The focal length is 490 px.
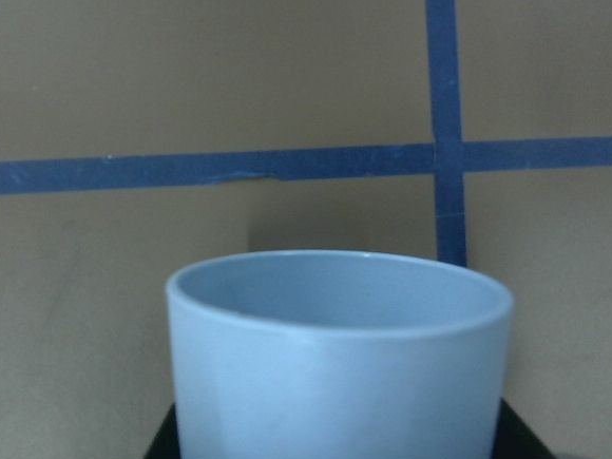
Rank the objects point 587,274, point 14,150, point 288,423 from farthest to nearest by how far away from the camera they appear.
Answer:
point 587,274
point 14,150
point 288,423

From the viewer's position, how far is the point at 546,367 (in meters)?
0.17

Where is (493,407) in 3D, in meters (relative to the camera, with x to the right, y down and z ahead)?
(0.051, 0.048, 0.132)

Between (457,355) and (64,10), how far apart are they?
14.6 cm

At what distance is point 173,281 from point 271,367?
6.6 centimetres

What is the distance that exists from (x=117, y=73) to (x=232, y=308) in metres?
0.08

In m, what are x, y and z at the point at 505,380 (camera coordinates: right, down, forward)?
(0.068, 0.051, 0.166)

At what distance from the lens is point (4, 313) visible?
5.85 inches

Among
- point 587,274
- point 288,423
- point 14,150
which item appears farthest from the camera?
point 587,274

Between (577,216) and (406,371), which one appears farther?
(577,216)

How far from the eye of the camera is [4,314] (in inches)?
5.85

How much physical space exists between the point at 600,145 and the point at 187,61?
138 millimetres

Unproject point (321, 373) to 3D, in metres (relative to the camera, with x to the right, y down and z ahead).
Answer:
(0.003, 0.025, 0.086)

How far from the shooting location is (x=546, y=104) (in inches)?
6.40

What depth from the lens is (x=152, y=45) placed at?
0.493ft

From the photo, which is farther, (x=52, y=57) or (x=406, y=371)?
(x=52, y=57)

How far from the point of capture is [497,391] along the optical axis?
0.13 m

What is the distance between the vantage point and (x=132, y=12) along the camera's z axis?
14.9 centimetres

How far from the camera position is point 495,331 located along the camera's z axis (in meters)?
0.11

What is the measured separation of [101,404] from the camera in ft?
0.50

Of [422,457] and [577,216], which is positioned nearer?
[422,457]

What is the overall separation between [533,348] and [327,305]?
0.07m

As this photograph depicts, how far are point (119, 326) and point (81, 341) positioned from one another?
12mm
